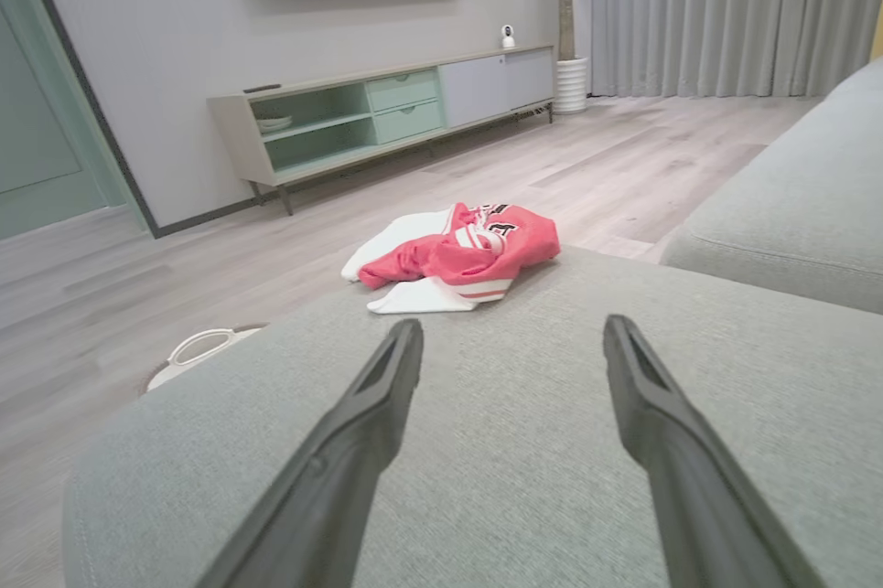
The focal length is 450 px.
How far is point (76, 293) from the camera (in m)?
1.564
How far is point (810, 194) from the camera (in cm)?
57.7
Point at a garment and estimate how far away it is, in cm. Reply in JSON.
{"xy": [495, 239], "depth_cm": 42.1}
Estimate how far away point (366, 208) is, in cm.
197.0
